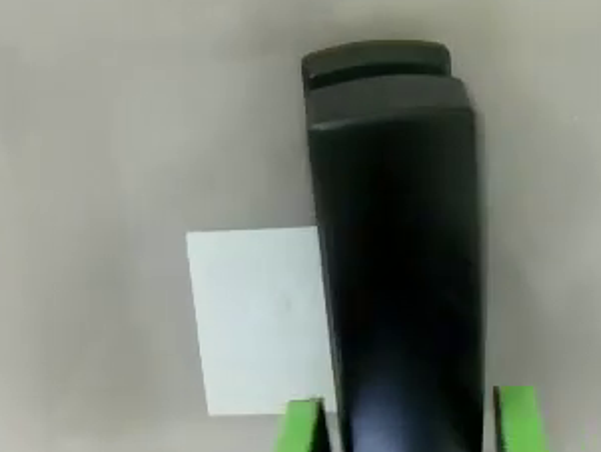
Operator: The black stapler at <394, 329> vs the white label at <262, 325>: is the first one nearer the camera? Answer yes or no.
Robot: Yes
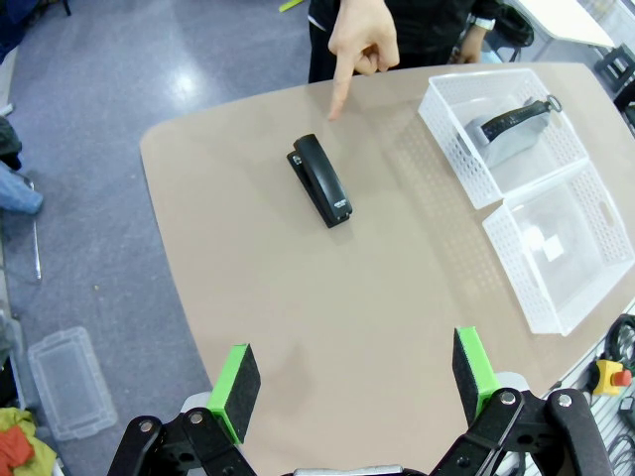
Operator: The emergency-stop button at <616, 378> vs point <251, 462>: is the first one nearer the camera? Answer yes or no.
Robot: No
